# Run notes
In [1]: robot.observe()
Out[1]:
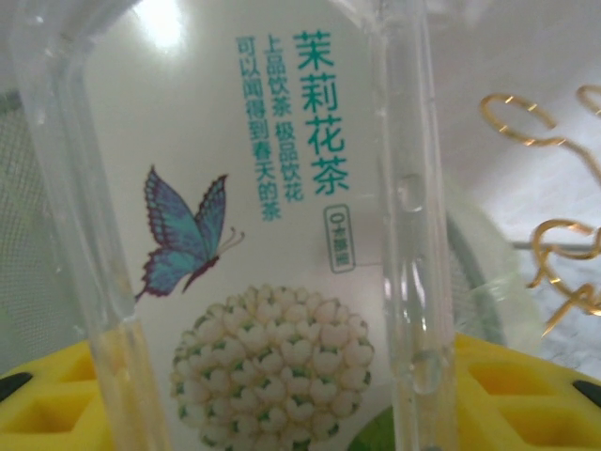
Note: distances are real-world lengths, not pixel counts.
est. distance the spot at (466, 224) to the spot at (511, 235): 49.2 centimeters.
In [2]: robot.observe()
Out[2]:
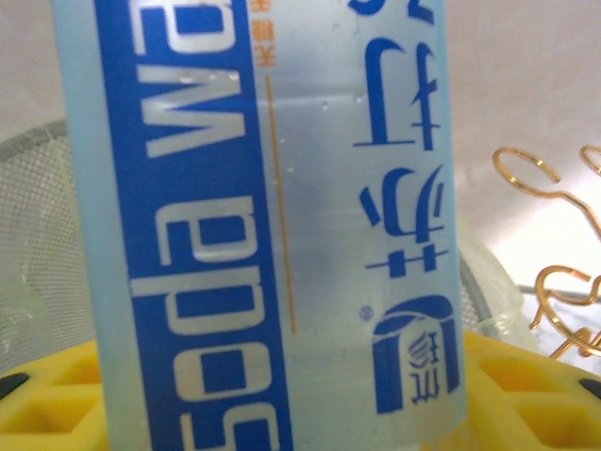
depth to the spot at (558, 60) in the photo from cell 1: 33.1 centimeters.
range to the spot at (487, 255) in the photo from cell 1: 17.0 centimeters.
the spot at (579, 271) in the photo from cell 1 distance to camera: 60.1 centimeters.
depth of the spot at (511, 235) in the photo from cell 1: 59.5 centimeters.
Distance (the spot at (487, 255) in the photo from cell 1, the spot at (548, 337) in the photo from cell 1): 44.9 centimeters.
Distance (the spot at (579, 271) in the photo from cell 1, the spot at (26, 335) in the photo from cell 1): 73.5 centimeters.
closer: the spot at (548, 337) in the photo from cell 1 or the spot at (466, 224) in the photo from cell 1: The spot at (466, 224) in the photo from cell 1.
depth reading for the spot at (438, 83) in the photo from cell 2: 6.1 centimeters.
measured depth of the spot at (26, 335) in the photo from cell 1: 22.4 centimeters.
